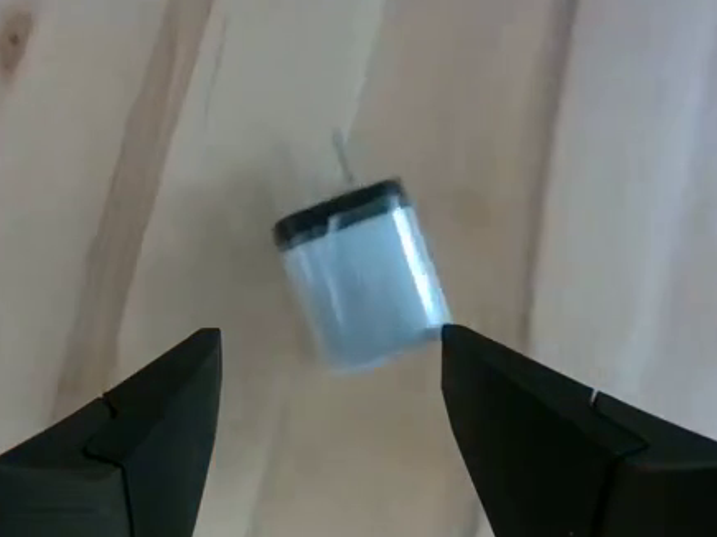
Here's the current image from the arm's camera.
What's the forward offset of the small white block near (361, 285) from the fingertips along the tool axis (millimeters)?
about 7 mm
